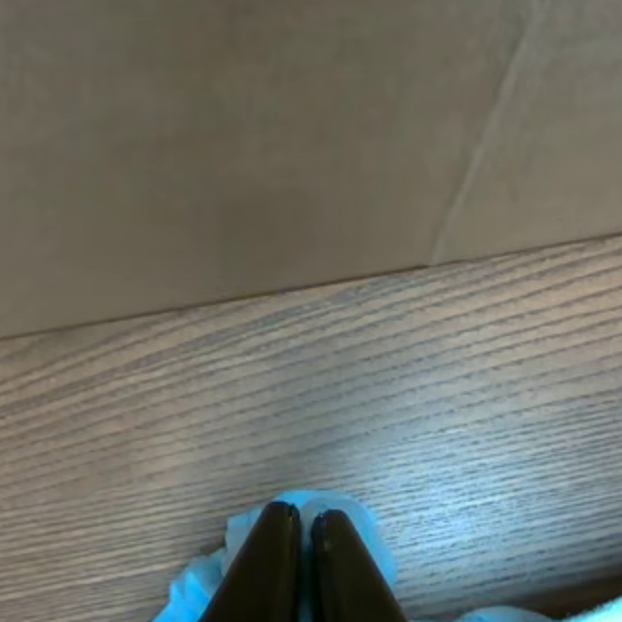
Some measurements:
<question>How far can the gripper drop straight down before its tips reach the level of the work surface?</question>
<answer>Approx. 188 millimeters</answer>
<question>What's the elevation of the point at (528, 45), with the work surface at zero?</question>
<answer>Approx. 156 millimeters</answer>
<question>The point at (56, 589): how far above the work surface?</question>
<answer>Approx. 0 millimeters</answer>
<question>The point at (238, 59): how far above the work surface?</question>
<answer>Approx. 168 millimeters</answer>
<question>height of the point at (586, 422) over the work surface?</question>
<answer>Approx. 0 millimeters</answer>
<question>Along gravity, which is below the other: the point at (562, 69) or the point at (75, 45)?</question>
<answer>The point at (562, 69)</answer>
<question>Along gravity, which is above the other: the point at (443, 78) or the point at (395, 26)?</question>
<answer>The point at (395, 26)</answer>
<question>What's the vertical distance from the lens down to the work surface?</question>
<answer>Approx. 289 millimeters</answer>
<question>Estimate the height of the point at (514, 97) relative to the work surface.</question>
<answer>Approx. 133 millimeters</answer>
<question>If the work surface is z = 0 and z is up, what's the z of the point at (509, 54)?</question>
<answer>Approx. 153 millimeters</answer>
